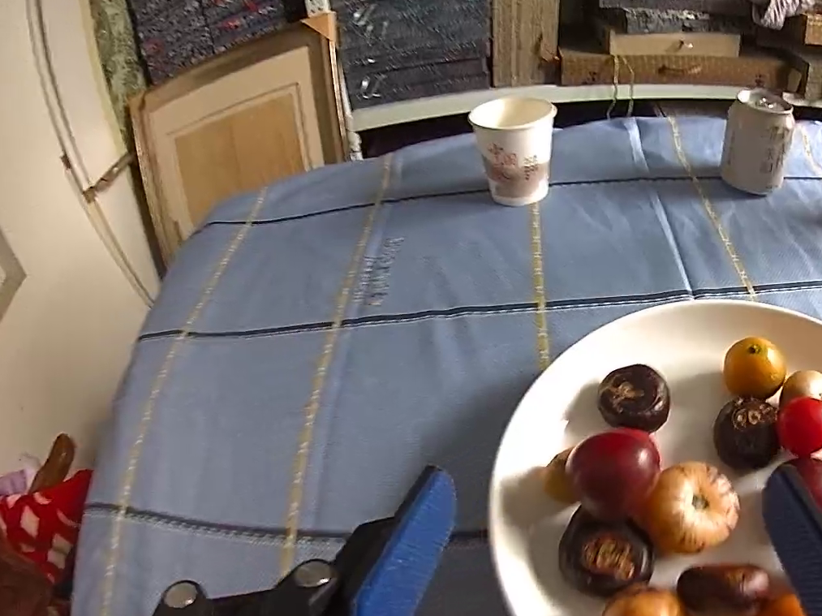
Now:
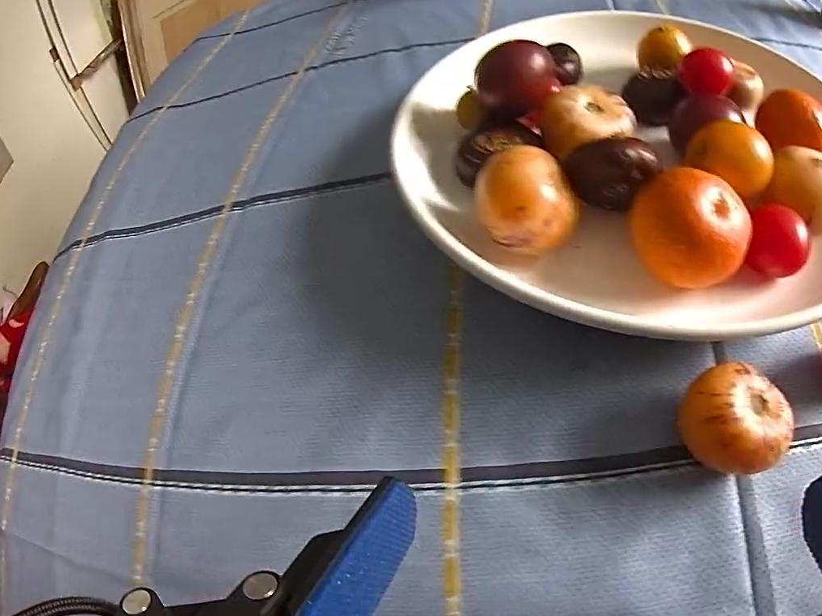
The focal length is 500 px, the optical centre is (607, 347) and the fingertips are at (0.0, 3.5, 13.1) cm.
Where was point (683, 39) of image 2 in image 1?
[774, 355]
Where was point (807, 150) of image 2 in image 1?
out of view
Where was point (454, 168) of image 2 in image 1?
[557, 562]
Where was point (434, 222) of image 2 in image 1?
out of view
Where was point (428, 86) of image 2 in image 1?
[511, 446]
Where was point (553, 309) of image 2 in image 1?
out of view
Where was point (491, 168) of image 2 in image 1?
out of view
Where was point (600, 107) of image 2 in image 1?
[706, 501]
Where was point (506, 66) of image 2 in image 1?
[611, 469]
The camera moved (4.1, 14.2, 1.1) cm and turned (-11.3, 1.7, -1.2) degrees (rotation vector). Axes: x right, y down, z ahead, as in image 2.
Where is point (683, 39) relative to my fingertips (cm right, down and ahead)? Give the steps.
Same point in image 1: (774, 355)
Lens distortion: too large to triangulate
Depth by eye ≈ 26.1 cm
Right of the camera ≈ 4.6 cm
Down from the camera ≈ -18.8 cm
From the fingertips = (right, down, depth) − fingertips = (4.6, -18.8, 26.1) − (0.0, 3.5, 13.1) = (4.6, -22.3, 13.0) cm
Between the fingers? no
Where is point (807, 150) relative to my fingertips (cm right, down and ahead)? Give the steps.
Same point in image 1: out of view, so can't triangulate
Depth by eye ≈ 20.7 cm
Right of the camera ≈ 9.3 cm
Down from the camera ≈ -9.2 cm
From the fingertips = (right, down, depth) − fingertips = (9.3, -9.2, 20.7) − (0.0, 3.5, 13.1) = (9.3, -12.7, 7.6) cm
Between the fingers? no
